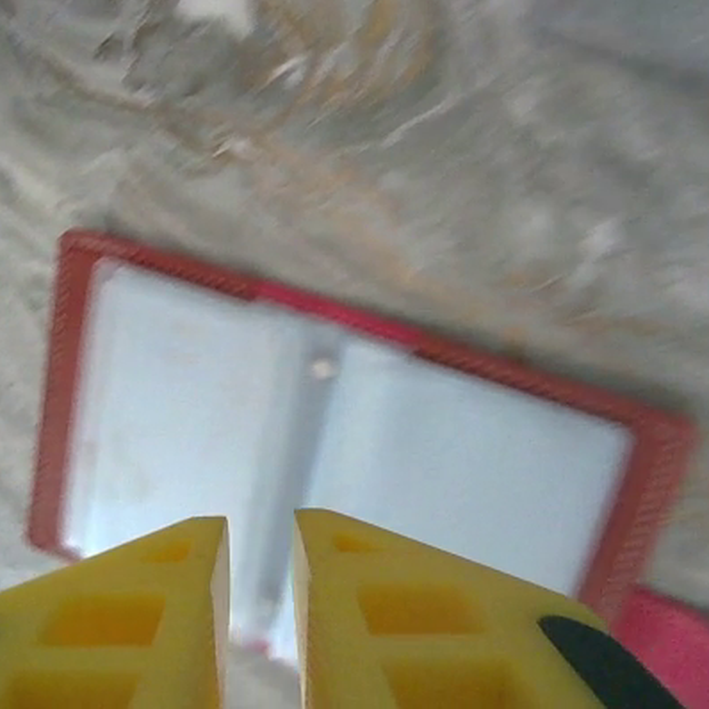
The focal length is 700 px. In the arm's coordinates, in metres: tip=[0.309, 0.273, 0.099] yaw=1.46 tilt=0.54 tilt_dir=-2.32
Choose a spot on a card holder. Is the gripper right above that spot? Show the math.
Card holder: at (341, 424)
Going straight down, the gripper lands at: (400, 394)
Offset right in the image ≈ -0.015 m
Offset up in the image ≈ -0.010 m
Image right, in the arm's axes = (cos(yaw), sin(yaw)) = (cos(1.46), sin(1.46)) = (0.111, 0.994)
Image up, in the arm's axes = (-sin(yaw), cos(yaw)) = (-0.994, 0.111)
Move = offset right * image right + offset up * image up = -0.015 * (0.111, 0.994) + (-0.010) * (-0.994, 0.111) = (0.008, -0.016) m
Target = tip + move = (0.309, 0.273) + (0.008, -0.016) = (0.317, 0.257) m
Distance to move = sqrt(0.008^2 + (-0.016)^2) = 0.018 m
Lined up (within 0.02 m)? 0.018 < 0.02, so yes
